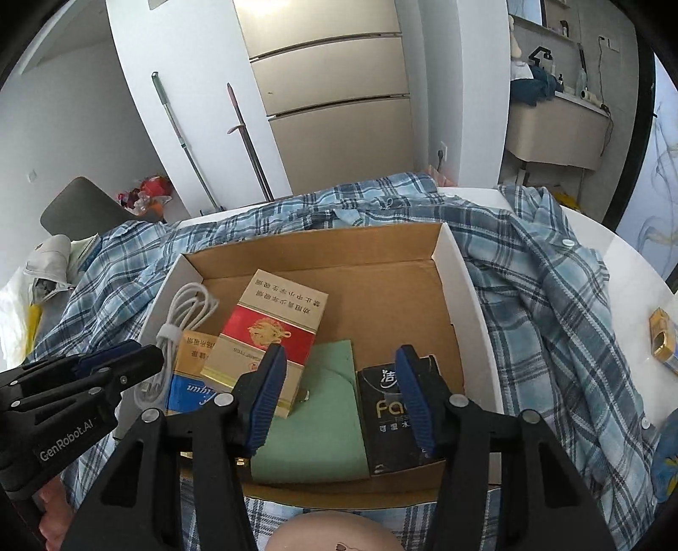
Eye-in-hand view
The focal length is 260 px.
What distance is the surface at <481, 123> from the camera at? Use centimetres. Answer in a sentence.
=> The depth of the surface at <481, 123> is 84.0 centimetres.
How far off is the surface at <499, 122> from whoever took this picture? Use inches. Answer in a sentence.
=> The surface at <499, 122> appears at a camera distance of 32.3 inches.
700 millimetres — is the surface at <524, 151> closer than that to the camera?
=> No.
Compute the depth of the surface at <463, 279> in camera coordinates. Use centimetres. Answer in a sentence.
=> The estimated depth of the surface at <463, 279> from the camera is 15.3 centimetres.
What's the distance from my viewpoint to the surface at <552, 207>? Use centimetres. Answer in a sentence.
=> The surface at <552, 207> sits 21.1 centimetres from the camera.
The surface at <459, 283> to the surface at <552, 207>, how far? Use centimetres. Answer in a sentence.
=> The straight-line distance between the surface at <459, 283> and the surface at <552, 207> is 19.1 centimetres.
